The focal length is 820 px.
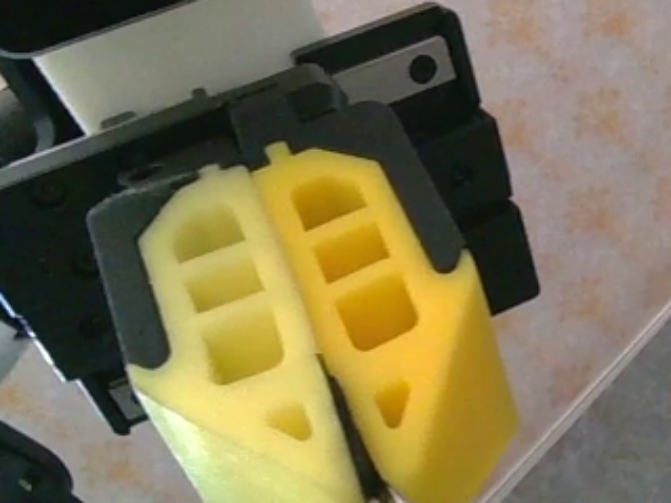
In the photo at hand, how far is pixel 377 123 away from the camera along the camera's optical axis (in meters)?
0.140

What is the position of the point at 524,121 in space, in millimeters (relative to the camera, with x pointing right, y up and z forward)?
(180, 124, 768)

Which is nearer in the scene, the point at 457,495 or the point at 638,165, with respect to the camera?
the point at 457,495

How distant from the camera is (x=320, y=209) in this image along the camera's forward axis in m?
0.137

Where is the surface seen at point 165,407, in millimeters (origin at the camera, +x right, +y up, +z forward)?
(-22, -21, 113)

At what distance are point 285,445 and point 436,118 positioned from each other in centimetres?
9.7

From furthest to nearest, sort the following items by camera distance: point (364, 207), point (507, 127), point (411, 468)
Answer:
1. point (507, 127)
2. point (364, 207)
3. point (411, 468)

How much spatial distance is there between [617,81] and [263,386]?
73.1cm

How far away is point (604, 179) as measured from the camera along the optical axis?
2.577 ft

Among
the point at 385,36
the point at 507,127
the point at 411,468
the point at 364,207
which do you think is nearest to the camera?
the point at 411,468

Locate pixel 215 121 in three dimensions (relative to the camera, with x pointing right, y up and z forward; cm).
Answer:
(-2.1, 2.3, 15.5)

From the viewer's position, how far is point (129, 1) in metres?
0.141

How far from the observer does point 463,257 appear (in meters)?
0.120

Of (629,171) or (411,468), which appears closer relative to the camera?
(411,468)

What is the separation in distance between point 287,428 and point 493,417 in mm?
31

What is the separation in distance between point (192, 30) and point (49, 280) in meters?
0.054

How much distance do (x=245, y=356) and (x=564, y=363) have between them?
76.2 centimetres

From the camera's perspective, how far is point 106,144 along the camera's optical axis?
0.155 meters

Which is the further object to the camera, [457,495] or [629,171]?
[629,171]

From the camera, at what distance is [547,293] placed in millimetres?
812

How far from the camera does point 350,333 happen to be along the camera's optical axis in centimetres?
12.0

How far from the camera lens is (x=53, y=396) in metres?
0.764

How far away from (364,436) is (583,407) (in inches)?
27.34
